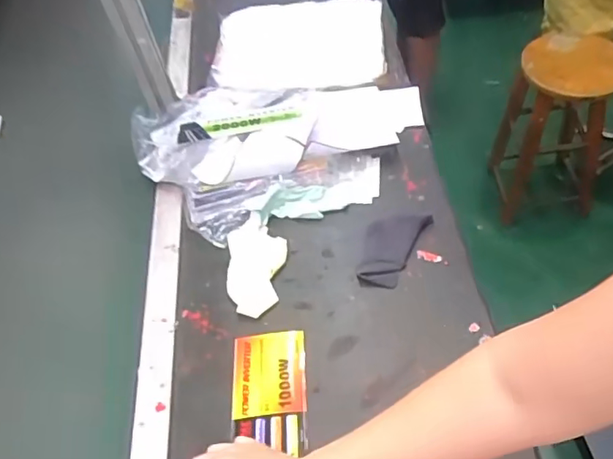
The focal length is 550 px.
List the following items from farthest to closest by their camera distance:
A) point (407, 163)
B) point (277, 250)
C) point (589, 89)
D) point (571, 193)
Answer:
1. point (571, 193)
2. point (589, 89)
3. point (407, 163)
4. point (277, 250)

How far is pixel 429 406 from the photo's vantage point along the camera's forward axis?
1.280 ft

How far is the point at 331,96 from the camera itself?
37.15 inches

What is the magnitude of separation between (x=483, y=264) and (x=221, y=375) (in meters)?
1.098

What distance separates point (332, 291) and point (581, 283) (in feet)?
3.872

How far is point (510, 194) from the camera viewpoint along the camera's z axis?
1.725 m

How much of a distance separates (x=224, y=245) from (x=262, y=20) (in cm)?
52.9

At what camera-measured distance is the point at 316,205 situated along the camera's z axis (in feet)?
2.644

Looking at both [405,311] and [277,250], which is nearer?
[405,311]

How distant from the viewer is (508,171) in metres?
1.709

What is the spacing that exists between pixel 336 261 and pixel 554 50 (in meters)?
1.034

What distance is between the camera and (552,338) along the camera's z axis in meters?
0.333

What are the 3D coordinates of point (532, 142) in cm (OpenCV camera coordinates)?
(64.3, -24.8, 153.7)

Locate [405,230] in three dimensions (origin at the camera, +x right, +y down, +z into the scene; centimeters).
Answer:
(13.6, 0.2, 74.8)

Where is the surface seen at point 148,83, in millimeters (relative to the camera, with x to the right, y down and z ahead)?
(-225, -207, 889)

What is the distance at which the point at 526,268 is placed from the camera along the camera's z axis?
1.563 metres

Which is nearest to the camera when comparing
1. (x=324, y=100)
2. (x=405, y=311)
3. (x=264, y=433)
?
(x=264, y=433)

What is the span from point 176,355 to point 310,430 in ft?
0.628

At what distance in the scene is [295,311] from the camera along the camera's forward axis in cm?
69.9

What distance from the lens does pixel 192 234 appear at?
78.7 centimetres

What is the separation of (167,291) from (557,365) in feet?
1.769

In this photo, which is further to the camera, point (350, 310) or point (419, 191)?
point (419, 191)

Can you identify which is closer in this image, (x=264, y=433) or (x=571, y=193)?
(x=264, y=433)
